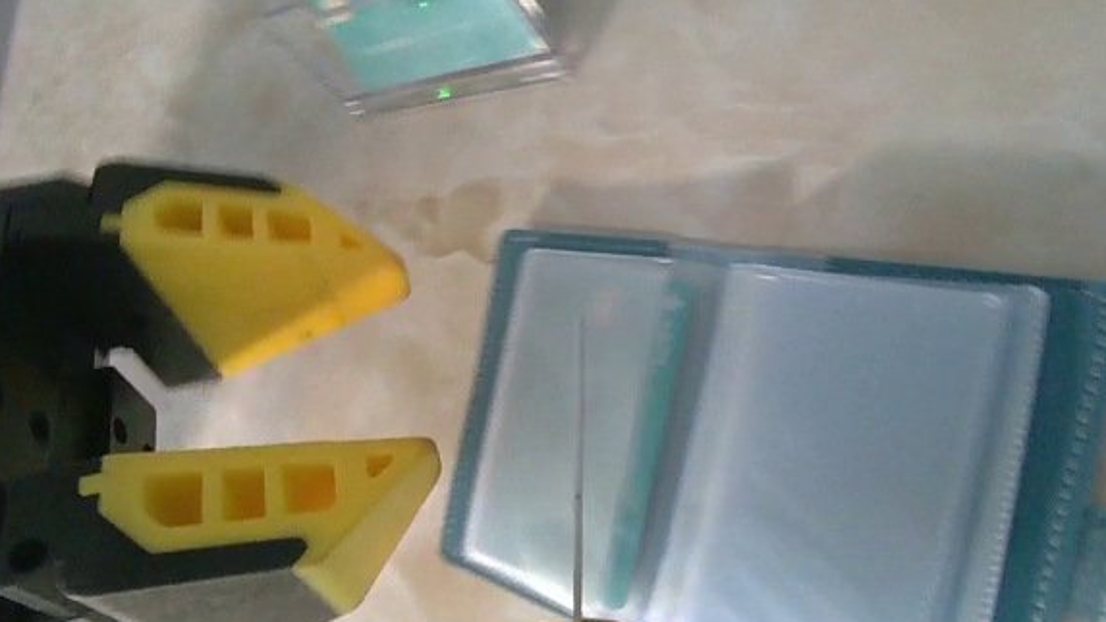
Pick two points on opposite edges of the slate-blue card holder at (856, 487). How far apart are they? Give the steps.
Real size ≈ 15.3 cm
Edge pixels: (468, 419), (1073, 555)
Apparent size = √((1073 - 468)² + (555 - 419)²) = 620 px
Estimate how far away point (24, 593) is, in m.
0.123
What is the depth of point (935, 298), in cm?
15.7
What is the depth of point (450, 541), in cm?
23.0
